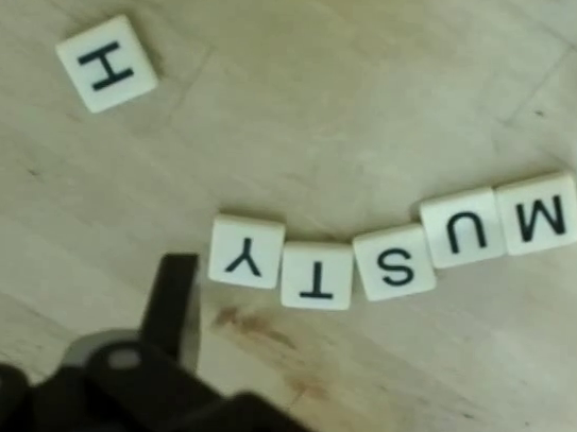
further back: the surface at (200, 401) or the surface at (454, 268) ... the surface at (454, 268)
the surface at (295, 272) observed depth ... 0.207 m
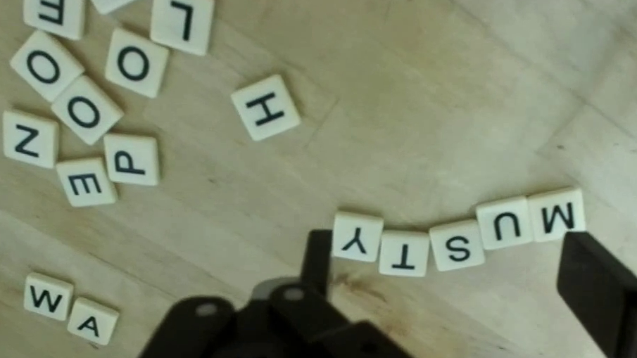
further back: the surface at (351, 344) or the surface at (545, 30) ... the surface at (545, 30)
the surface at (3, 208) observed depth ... 0.218 m
